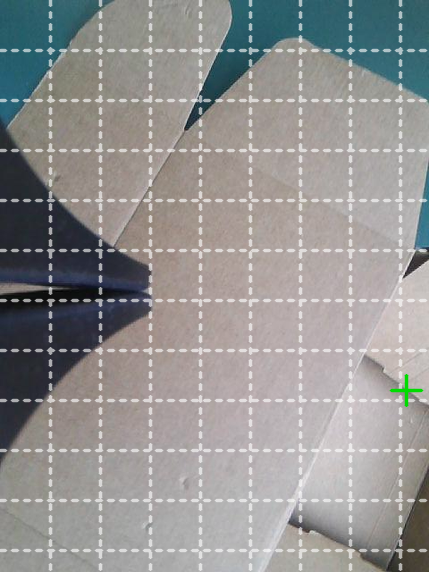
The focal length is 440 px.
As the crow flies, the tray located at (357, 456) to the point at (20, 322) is 389 millimeters.
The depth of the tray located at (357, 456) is 396 millimeters.
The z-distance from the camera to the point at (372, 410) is 402 millimeters.
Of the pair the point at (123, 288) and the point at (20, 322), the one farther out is the point at (123, 288).
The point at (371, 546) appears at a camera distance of 402 millimeters.
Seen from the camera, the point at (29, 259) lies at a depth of 66 millimeters.
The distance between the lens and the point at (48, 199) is 72 millimeters.
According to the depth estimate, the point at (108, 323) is 94 millimeters from the camera.
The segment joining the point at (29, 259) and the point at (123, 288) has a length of 36 millimeters.
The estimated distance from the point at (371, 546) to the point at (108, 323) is 411 millimeters.
